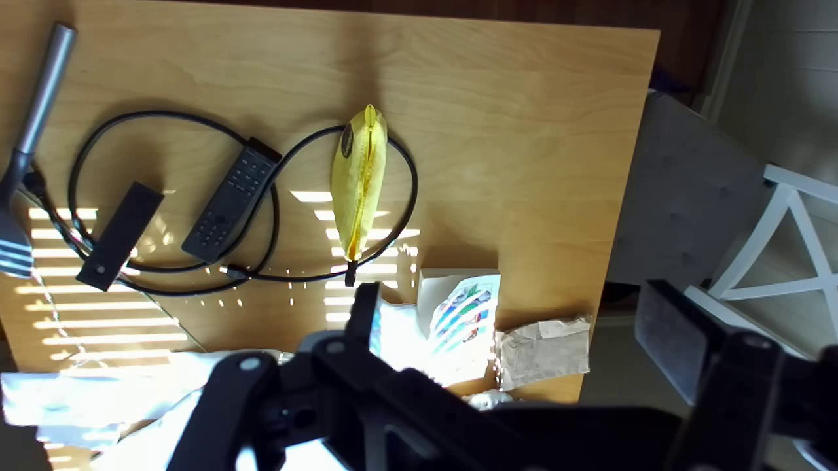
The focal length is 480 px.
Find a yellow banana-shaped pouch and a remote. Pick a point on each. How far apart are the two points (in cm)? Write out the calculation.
Yellow banana-shaped pouch: pixel (362, 146), depth ≈ 58.7 cm
Remote: pixel (237, 193), depth ≈ 62.2 cm
Difference across the image ≈ 17.5 cm
Depth difference = 62.2 - 58.7 = 3.5 cm
Total distance = sqrt(difference across the image^2 + depth difference^2) = sqrt(17.5^2 + 3.5^2) = 17.8 cm
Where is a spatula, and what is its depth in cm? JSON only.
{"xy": [16, 247], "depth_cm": 60.4}
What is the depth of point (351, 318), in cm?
13.1
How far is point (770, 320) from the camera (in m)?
1.132
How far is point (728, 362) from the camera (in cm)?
10.2
